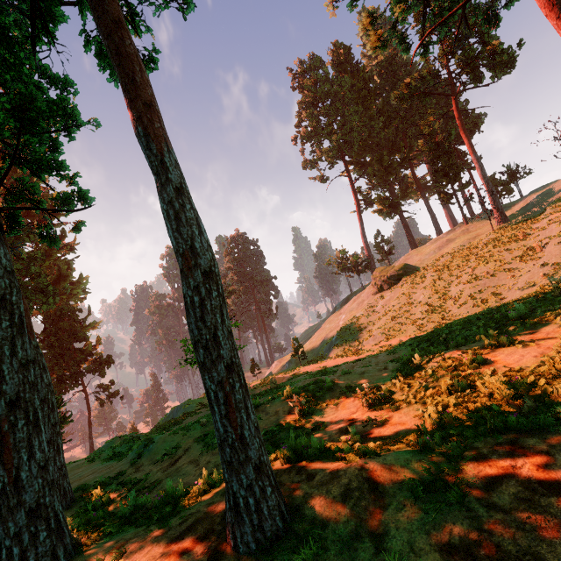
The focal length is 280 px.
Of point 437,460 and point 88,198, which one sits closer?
point 437,460

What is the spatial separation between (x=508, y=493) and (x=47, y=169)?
18.9 metres

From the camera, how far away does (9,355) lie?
16.3ft

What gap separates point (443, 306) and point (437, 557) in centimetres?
2359

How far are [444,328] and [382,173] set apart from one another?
152 feet

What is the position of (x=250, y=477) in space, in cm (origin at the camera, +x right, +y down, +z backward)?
(-41, 269, -383)

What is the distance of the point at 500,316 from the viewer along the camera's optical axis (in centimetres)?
1127

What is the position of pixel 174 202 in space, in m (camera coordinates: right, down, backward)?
(-1.64, -1.22, -4.35)

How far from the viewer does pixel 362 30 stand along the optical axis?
1673 centimetres

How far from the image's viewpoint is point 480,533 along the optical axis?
3.07 metres

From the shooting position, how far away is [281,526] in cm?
372

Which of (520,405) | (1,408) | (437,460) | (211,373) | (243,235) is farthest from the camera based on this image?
(243,235)

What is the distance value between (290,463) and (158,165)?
237 inches

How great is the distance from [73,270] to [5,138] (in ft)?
154

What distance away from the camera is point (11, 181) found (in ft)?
150

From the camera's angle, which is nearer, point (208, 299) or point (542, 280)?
point (208, 299)

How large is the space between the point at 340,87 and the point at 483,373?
2442 inches

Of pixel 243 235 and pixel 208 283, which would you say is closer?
pixel 208 283

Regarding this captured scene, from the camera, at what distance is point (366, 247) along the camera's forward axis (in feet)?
188

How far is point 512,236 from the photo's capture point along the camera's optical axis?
2520cm

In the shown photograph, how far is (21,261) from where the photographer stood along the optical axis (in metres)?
33.4

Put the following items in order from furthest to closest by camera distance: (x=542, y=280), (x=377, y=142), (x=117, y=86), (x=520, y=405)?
(x=377, y=142) > (x=542, y=280) > (x=117, y=86) > (x=520, y=405)

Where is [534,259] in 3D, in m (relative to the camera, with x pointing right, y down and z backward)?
(17.47, -1.48, -19.31)
